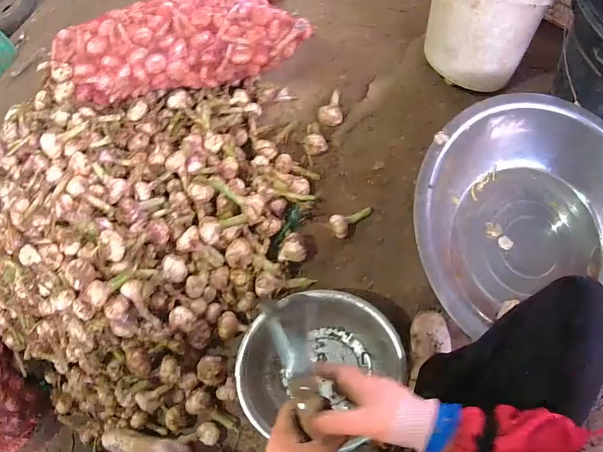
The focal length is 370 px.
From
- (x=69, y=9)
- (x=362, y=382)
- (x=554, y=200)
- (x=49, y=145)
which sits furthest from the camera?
(x=69, y=9)

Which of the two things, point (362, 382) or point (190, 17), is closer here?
point (362, 382)

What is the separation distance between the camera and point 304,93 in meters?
1.019

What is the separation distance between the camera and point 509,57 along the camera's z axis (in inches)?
29.45

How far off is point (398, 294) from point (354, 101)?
1.801ft

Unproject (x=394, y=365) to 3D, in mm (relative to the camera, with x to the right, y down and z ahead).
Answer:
(179, 269, 661)

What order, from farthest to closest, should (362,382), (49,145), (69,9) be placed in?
(69,9) → (49,145) → (362,382)

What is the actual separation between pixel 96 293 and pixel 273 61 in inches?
28.79

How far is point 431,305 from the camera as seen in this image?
762 millimetres

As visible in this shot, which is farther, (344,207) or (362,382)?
(344,207)

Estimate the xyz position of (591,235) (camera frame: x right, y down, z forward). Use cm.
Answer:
(71.8, 2.9, 70.6)

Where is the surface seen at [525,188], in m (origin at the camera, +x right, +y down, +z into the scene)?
(0.567, -0.091, 0.810)

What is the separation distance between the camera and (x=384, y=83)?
99.4 cm

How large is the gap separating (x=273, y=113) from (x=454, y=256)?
24.27 inches

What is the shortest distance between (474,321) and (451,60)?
0.639 metres

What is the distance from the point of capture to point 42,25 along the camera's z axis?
6.911ft

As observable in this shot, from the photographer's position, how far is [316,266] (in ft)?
2.742

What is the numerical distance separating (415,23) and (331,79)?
387 mm

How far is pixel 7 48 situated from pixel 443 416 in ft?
10.703

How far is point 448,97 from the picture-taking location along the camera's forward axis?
92.9cm

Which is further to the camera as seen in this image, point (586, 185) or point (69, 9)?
point (69, 9)

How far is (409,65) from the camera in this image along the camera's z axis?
100.2 centimetres

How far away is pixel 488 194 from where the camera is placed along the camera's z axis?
2.702ft
